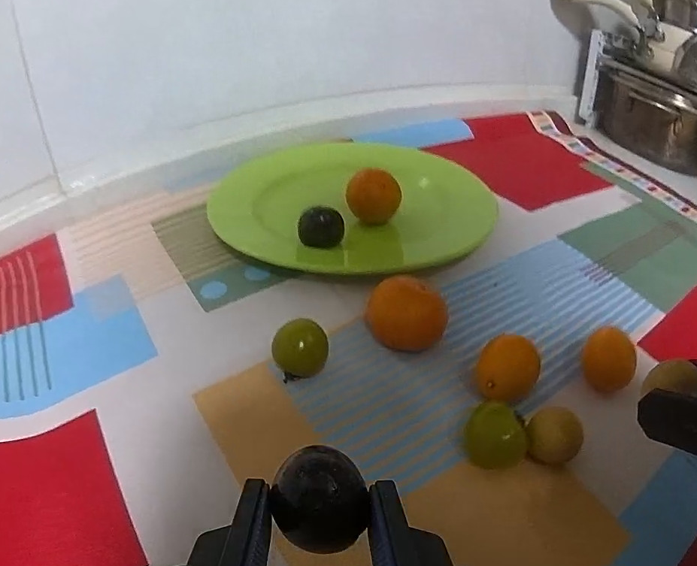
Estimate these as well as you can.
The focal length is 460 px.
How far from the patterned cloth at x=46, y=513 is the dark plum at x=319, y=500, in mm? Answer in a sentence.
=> The dark plum at x=319, y=500 and the patterned cloth at x=46, y=513 are 145 mm apart.
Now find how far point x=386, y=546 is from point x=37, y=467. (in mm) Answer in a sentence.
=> The distance from point x=37, y=467 to point x=386, y=546 is 182 mm.
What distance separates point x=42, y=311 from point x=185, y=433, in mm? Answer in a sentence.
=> From point x=42, y=311 to point x=185, y=433 it is 163 mm.
